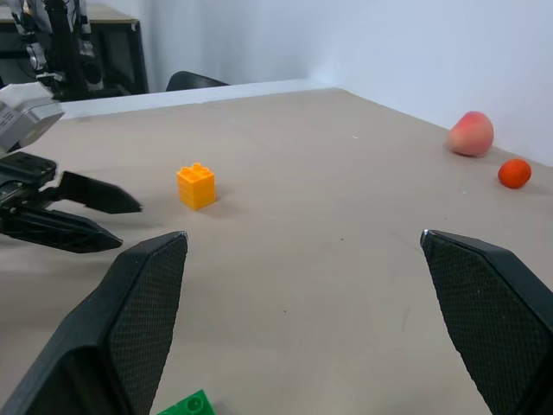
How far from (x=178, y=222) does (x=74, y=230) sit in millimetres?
121

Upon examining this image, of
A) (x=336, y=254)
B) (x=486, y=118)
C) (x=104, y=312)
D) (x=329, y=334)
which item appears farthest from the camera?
(x=486, y=118)

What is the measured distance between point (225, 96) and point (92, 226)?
61.6 cm

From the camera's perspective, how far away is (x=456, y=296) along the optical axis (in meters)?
0.09

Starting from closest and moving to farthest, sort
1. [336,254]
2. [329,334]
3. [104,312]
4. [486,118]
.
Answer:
[104,312] → [329,334] → [336,254] → [486,118]

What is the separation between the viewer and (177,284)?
0.09 meters

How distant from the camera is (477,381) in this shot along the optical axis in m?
0.08

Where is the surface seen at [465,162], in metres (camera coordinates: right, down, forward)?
(0.308, -0.071, 0.545)

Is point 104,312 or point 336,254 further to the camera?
point 336,254

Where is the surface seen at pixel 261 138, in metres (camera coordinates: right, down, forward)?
(-0.019, -0.115, 0.576)

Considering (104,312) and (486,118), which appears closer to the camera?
(104,312)

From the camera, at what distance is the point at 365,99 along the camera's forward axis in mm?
846

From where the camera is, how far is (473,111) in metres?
0.60

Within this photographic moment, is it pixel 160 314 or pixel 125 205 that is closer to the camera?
pixel 160 314

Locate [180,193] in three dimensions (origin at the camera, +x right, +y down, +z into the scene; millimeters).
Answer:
(-105, -16, 389)

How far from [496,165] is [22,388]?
0.64 meters

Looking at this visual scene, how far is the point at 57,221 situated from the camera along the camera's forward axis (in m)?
0.25

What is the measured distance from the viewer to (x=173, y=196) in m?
0.40

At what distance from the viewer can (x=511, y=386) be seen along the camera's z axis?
6.6 cm

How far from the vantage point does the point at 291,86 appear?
35.62 inches

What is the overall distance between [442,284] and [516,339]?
27mm

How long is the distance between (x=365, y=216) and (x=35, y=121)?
318 mm

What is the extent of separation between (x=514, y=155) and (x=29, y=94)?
692 millimetres
